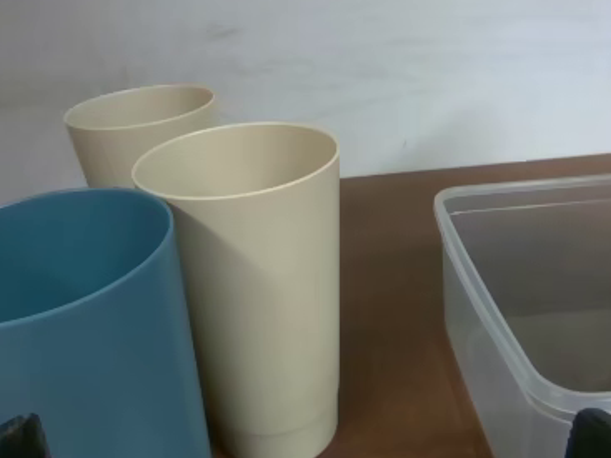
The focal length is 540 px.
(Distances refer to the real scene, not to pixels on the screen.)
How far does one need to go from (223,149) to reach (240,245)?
0.09 metres

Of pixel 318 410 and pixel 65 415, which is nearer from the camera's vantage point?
pixel 65 415

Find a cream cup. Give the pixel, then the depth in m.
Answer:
(255, 282), 0.228 m

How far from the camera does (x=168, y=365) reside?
192 millimetres

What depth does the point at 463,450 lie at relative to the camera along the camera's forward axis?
0.948 ft

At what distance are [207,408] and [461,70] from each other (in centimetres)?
46.9

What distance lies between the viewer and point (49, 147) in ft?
2.02

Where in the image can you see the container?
(511,332)

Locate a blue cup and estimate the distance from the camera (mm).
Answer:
[47, 363], 164 mm

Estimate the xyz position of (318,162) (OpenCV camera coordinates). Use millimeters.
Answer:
(6, -32, 262)

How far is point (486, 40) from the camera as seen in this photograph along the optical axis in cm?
59.0

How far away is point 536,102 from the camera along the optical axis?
622 mm

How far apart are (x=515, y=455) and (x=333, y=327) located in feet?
0.34

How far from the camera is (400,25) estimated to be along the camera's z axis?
580 millimetres

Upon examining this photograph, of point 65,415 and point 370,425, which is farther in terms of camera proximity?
point 370,425

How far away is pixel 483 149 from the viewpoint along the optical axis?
0.64 metres

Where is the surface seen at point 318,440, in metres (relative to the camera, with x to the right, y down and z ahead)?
(0.007, 0.116, 0.291)

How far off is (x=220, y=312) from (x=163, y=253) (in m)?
0.06

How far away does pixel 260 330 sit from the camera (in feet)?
0.79

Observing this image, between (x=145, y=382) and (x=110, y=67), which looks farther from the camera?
(x=110, y=67)
